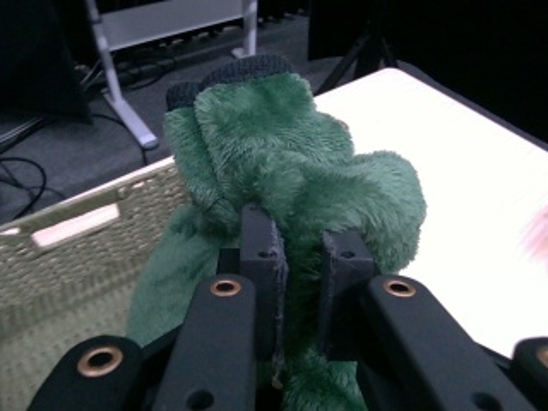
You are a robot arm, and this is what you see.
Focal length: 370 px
pixel (29, 226) camera range ... 13 in.
pixel (120, 204) camera range ... 15 in.
the cloth @ (297, 180) camera range ... 4 in.
pixel (57, 302) camera range ... 15 in.
pixel (434, 77) camera range ... 66 in.
pixel (107, 139) camera range ... 63 in.
